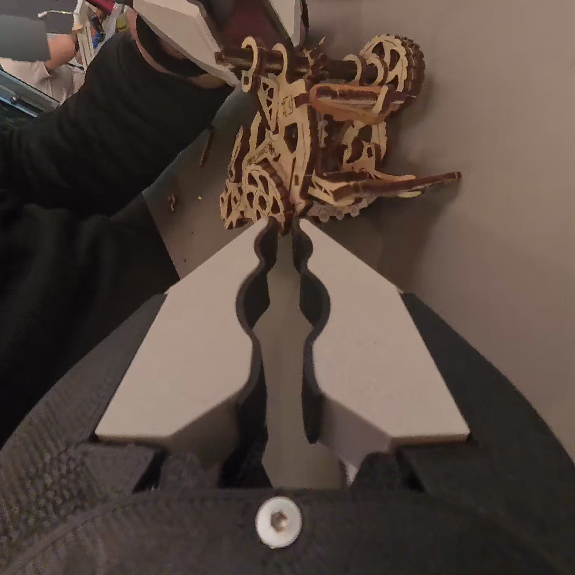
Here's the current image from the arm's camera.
1. Not the pixel distance, the real one: how far is the spot at pixel column 557, row 359 from the spot at pixel column 178, row 95 in metres?
0.290 m
2. How far into the scene is the spot at pixel column 134, row 262, counting from the camera in metres?
0.306 m
3. The spot at pixel column 197, row 180 is how far from the spot at pixel column 134, row 262 in metres?
0.093 m
4. For this image, determine the depth of the spot at pixel column 557, row 359. [metres]
0.109 m
